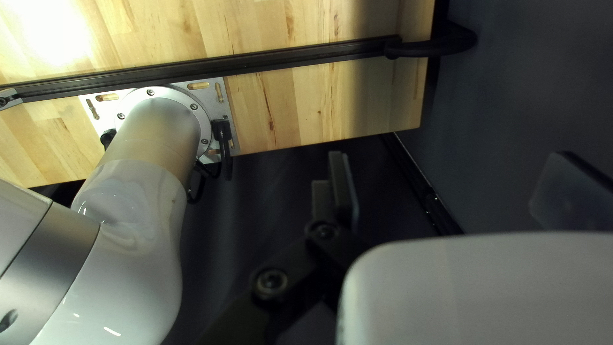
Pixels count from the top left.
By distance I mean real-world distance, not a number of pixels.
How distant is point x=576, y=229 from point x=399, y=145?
66.6 cm
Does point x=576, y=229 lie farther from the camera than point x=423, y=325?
yes
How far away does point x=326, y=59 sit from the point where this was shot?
44.5 cm
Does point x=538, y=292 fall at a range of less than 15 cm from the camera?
yes
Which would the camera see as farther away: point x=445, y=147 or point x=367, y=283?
point x=445, y=147
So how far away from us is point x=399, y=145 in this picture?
77.3 cm
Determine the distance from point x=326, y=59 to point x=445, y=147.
27.8 cm
